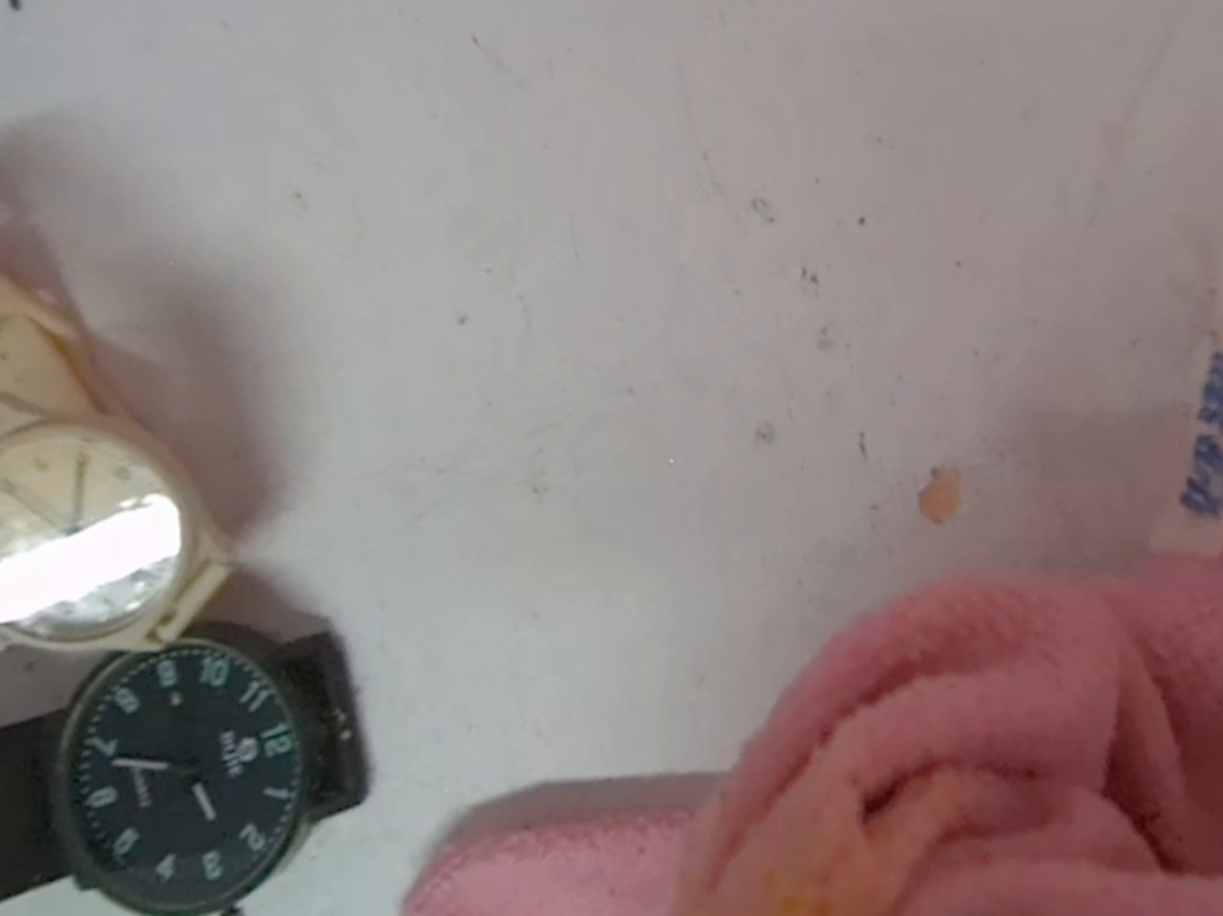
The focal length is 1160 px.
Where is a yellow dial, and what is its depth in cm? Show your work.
Position in the image: (64, 511)
Edge pixels: (32, 426), (102, 635)
Apparent size = sqrt((102 - 32)**2 + (635 - 426)**2) = 220 px
Physical size ~ 3.1 cm
Depth = focal length * physical size / apparent size = 1160 * 3.1 / 220 = 16.3 cm
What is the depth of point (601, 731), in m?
0.174
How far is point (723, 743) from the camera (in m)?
0.170
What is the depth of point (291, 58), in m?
0.187
